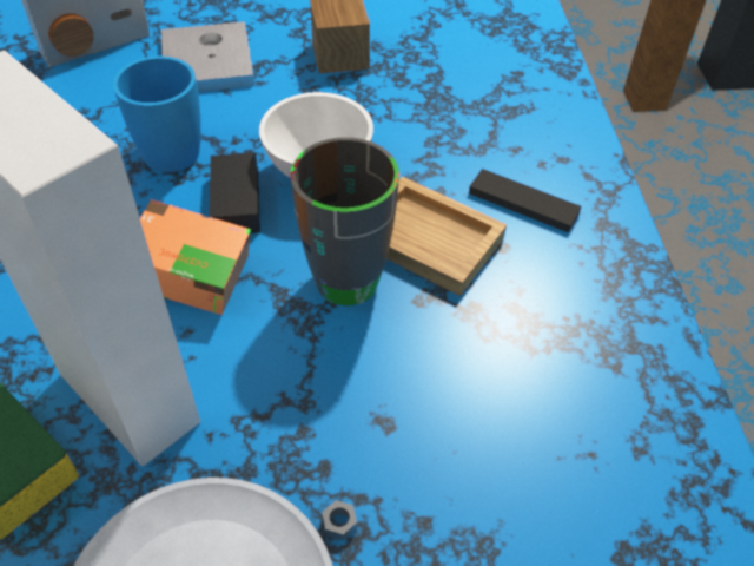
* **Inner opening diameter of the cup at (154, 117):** 2.3 inches
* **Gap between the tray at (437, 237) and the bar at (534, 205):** 1.1 inches
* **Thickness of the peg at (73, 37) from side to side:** 1.6 inches
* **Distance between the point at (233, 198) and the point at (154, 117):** 3.5 inches
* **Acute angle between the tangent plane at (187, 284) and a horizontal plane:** 89°
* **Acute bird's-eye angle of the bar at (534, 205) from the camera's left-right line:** 30°
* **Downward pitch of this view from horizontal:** 50°
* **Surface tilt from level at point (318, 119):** 63°
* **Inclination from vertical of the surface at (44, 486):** 0°
